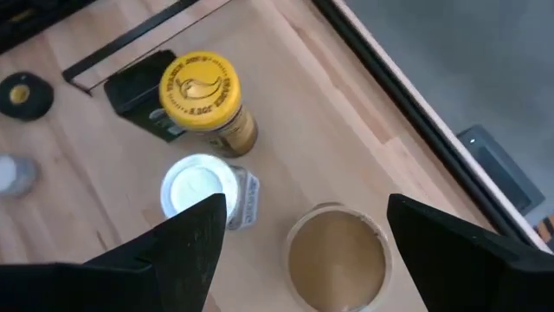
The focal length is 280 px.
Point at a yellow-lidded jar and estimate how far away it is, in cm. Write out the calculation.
Position in the image: (199, 85)
Opposite edges: (174, 120), (241, 94)
Span in pixels = sqrt((241 - 174)**2 + (120 - 94)**2) = 72 px
True span ~ 4.3 cm
Distance from the camera = focal length * true span / span in pixels = 280 * 4.3 / 72 = 16.7 cm
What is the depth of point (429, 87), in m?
1.266
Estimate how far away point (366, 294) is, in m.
0.148
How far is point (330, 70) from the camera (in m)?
0.442
